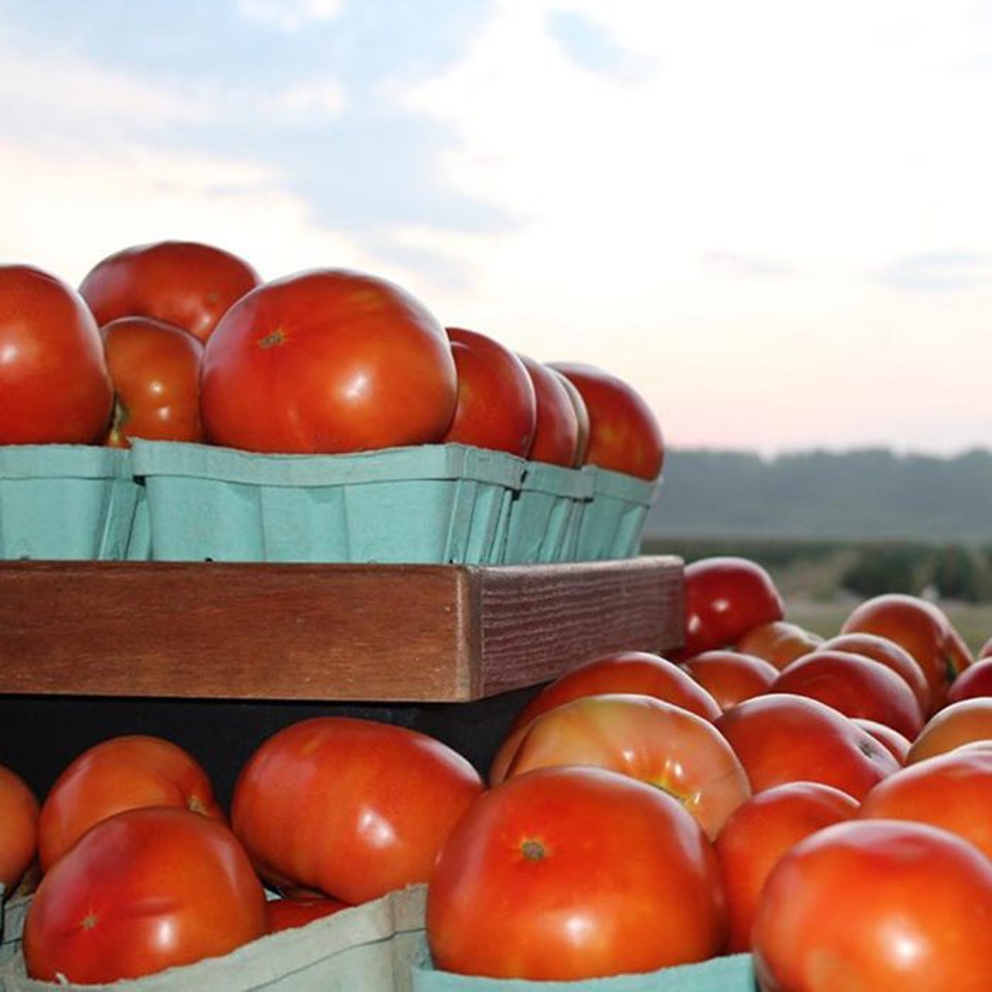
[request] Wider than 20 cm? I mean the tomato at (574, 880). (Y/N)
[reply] N
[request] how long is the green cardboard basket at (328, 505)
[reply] ~5.4 in
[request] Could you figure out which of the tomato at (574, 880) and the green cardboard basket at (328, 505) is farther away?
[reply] the green cardboard basket
